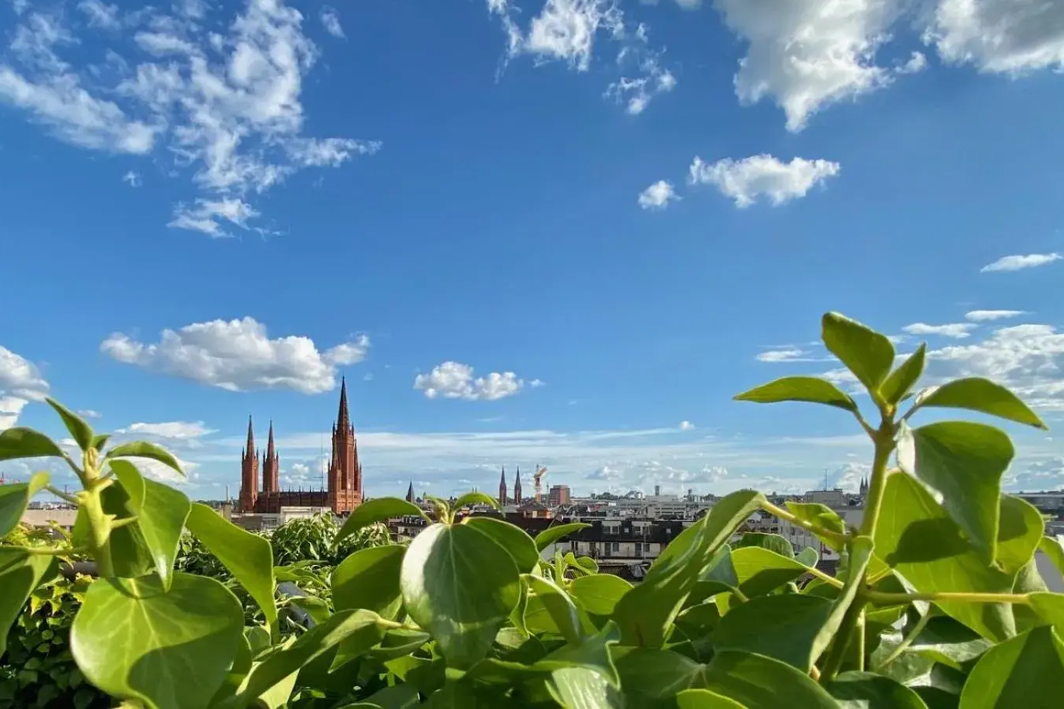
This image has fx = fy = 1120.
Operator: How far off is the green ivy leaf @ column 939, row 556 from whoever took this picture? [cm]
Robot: 54.1 cm
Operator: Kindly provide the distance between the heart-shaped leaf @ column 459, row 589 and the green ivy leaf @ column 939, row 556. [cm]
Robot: 23.3 cm
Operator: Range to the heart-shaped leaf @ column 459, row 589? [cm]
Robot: 56.0 cm
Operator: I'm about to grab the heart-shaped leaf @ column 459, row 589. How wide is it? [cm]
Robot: 7.0 cm
